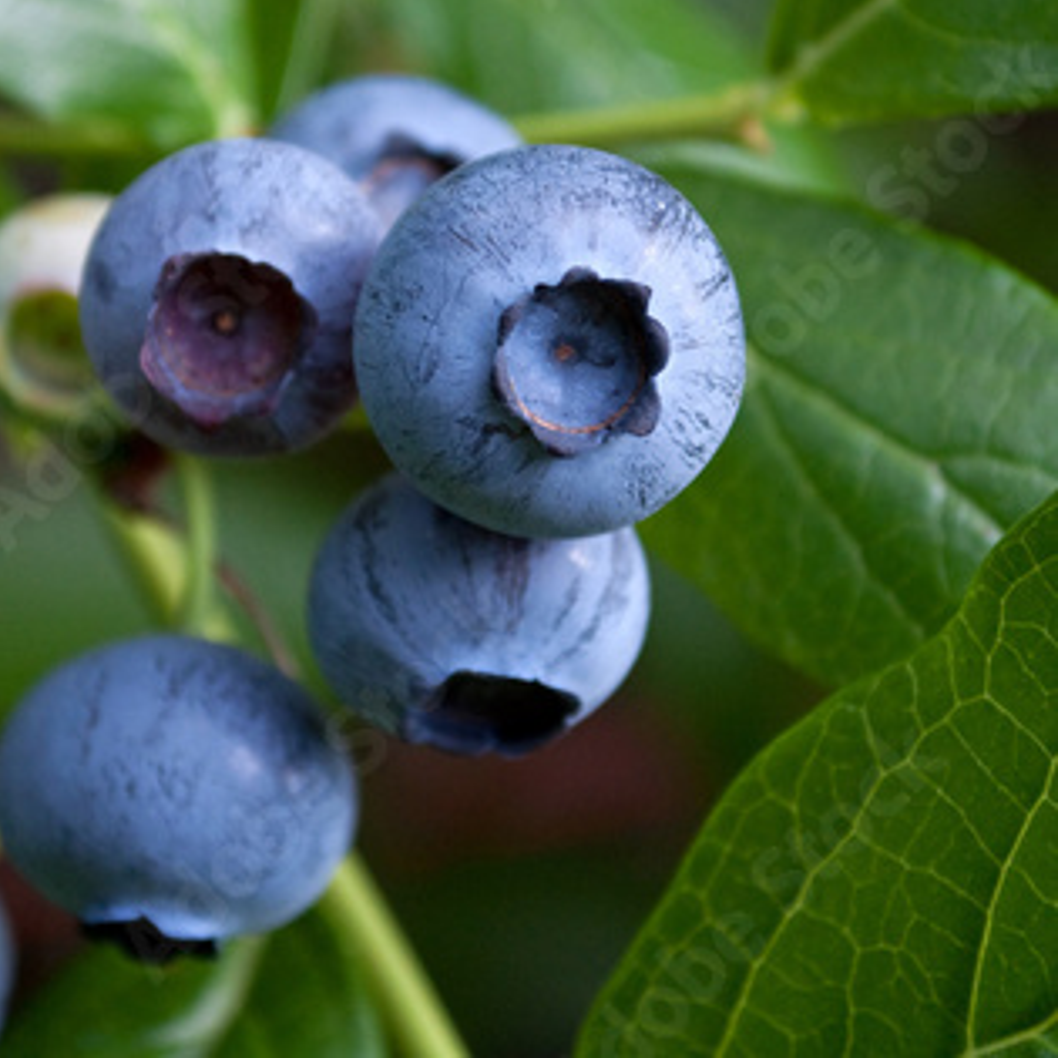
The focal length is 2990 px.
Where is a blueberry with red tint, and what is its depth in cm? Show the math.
Pixel: (230, 297)
Endpoints: (193, 451), (270, 142)
Apparent size = sqrt((270 - 193)**2 + (451 - 142)**2) = 318 px
Actual size ~ 1.2 cm
Distance = focal length * actual size / apparent size = 2990 * 1.2 / 318 = 11.3 cm
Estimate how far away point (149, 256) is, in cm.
11.3
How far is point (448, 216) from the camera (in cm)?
10.6
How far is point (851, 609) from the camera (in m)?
0.127
